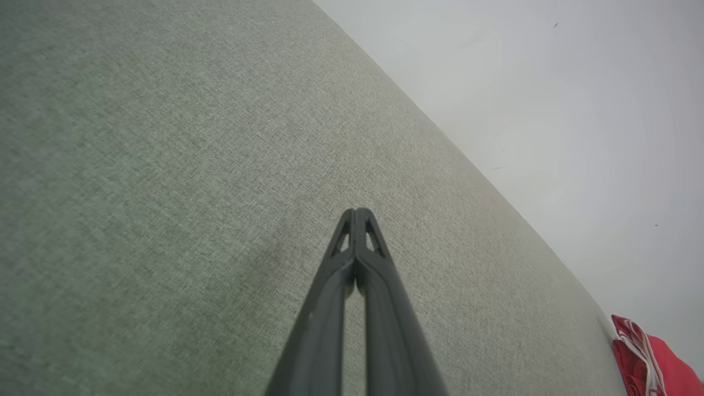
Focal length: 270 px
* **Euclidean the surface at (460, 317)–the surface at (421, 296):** 4.2 cm.
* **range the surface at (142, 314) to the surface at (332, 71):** 24.1 cm.
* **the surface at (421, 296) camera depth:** 18.3 cm.
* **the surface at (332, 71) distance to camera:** 25.4 cm.
